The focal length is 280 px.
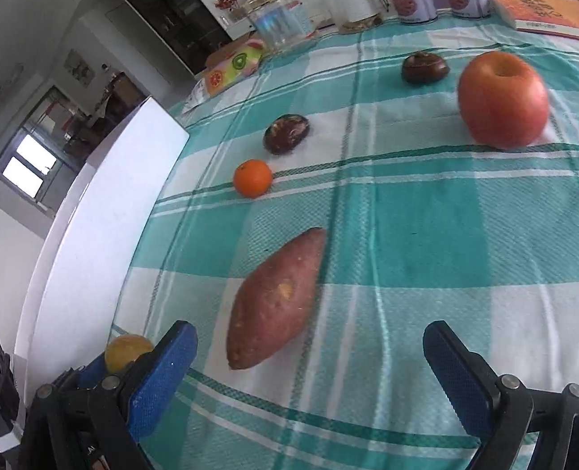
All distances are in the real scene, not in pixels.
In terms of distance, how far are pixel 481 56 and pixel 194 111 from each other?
499 millimetres

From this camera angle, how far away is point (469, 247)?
125mm

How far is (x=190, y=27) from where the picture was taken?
2352mm

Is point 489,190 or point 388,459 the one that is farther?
point 489,190

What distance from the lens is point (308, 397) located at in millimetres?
129

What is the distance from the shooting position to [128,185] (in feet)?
1.038

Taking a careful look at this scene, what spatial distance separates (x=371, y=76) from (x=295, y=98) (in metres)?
0.096

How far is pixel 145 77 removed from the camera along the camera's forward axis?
132.55 inches

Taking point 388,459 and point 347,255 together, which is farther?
point 347,255

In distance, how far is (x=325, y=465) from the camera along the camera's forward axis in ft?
0.340

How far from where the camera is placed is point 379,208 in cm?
16.8

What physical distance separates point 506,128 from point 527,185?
0.037 metres

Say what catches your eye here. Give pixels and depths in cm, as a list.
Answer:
- sweet potato [275, 297]: 13.6 cm

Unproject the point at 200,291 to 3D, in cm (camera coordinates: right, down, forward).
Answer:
(-7.4, 4.6, 21.6)

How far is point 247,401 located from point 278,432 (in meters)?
0.029

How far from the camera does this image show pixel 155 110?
35.2 cm

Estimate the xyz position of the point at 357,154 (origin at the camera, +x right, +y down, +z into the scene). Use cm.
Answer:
(5.2, -6.3, 20.1)
